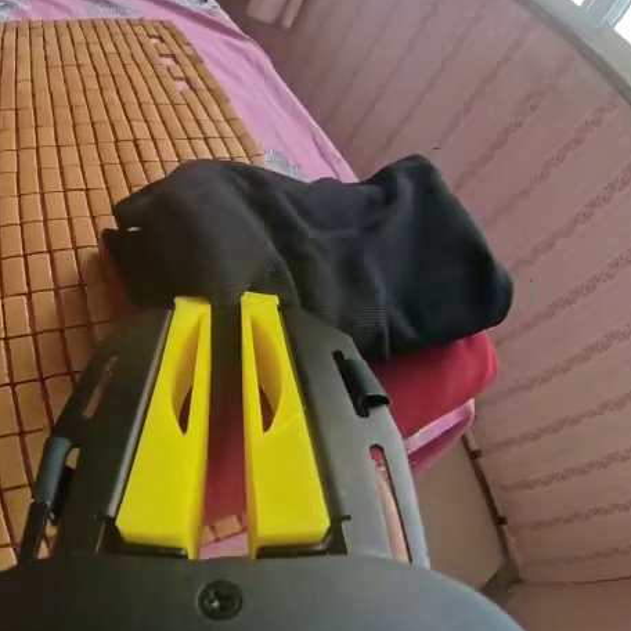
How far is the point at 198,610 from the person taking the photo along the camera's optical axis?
4.2 centimetres

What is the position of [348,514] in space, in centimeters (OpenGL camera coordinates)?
(0.7, -3.4, -6.4)

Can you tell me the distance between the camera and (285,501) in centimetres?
6.4

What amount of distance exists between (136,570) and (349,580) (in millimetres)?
31

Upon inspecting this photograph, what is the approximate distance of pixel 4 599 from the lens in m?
0.034

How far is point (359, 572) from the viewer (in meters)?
0.051

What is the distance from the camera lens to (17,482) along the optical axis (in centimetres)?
18.4

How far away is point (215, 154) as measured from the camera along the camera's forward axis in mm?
392

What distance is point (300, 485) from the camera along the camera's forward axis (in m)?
0.067

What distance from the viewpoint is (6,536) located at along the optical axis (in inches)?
6.49

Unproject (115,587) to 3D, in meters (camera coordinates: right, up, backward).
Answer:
(-0.025, -0.039, -0.042)

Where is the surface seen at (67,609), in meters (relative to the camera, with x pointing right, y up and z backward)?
(-0.031, -0.042, -0.037)

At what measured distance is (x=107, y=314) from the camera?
0.862 feet
